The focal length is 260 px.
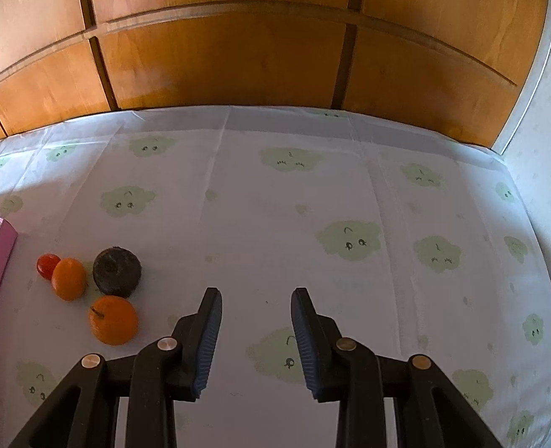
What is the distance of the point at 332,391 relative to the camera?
0.213 feet

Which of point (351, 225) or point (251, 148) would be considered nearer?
point (351, 225)

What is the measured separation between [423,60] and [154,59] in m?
0.413

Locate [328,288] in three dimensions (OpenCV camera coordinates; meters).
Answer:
(0.045, 0.055, 0.212)

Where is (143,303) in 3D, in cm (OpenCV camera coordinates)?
(-10.8, 6.6, 18.7)

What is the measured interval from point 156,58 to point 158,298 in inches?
13.53

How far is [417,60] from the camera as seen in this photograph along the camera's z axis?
0.295 m

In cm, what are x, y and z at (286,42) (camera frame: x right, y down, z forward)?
(2.0, -25.4, 29.7)

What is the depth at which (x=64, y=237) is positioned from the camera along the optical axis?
211 millimetres

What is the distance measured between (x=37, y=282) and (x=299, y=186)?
304 mm

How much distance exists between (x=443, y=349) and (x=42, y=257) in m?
0.392

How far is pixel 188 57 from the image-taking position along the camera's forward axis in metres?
0.309

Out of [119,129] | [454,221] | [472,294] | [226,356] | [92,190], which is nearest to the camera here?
[226,356]

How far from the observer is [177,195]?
25.6 centimetres

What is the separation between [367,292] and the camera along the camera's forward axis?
0.211 metres

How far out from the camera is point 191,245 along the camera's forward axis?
0.736 feet

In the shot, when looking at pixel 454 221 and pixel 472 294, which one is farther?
pixel 454 221

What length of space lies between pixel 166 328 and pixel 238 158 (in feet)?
0.661

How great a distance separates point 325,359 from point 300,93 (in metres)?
0.381

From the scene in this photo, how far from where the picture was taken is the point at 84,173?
265 mm

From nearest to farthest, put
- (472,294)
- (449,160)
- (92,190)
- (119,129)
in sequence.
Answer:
(472,294) < (92,190) < (119,129) < (449,160)

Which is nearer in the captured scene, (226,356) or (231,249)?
(226,356)

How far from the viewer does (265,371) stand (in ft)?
0.551
